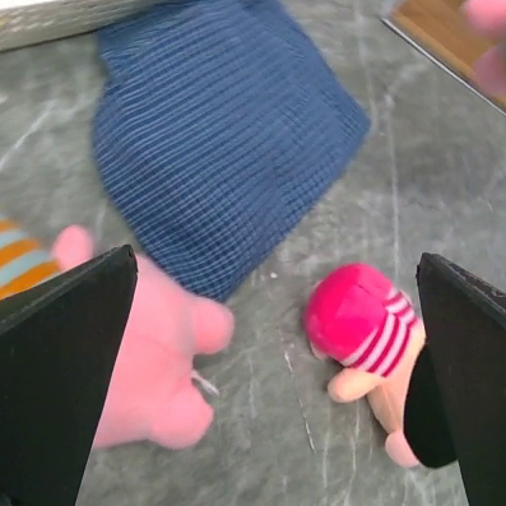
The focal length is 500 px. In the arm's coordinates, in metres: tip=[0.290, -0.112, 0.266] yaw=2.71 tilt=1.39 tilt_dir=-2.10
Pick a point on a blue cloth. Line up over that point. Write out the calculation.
Blue cloth: at (227, 124)
Spot straight below the gripper: (142, 353)
Gap right in the picture ≈ 0.048 m
Gap up in the picture ≈ 0.196 m
Picture right, in the arm's axes = (cos(yaw), sin(yaw)) = (cos(2.71), sin(2.71)) = (-0.908, 0.418)
Picture up, in the arm's axes = (-sin(yaw), cos(yaw)) = (-0.418, -0.908)
Move = gap right × picture right + gap up × picture up = 0.048 × (-0.908, 0.418) + 0.196 × (-0.418, -0.908) = (-0.126, -0.158) m
New position = tip + move = (0.290, -0.112) + (-0.126, -0.158) = (0.164, -0.270) m
Distance to move = √((-0.126)² + (-0.158)²) = 0.202 m
Lined up already (within 0.02 m)? 0.202 ≥ 0.02, so no
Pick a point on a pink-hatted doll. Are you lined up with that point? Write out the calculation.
Pink-hatted doll: at (363, 324)
Spot straight below the gripper: (142, 353)
Gap right in the picture ≈ 0.170 m
Gap up in the picture ≈ 0.044 m
Picture right, in the arm's axes = (cos(yaw), sin(yaw)) = (cos(2.71), sin(2.71)) = (-0.908, 0.418)
Picture up, in the arm's axes = (-sin(yaw), cos(yaw)) = (-0.418, -0.908)
Move = gap right × picture right + gap up × picture up = 0.170 × (-0.908, 0.418) + 0.044 × (-0.418, -0.908) = (-0.173, 0.031) m
New position = tip + move = (0.290, -0.112) + (-0.173, 0.031) = (0.117, -0.081) m
Distance to move = √((-0.173)² + 0.031²) = 0.176 m
Lined up (within 0.02 m)? 0.176 ≥ 0.02, so no
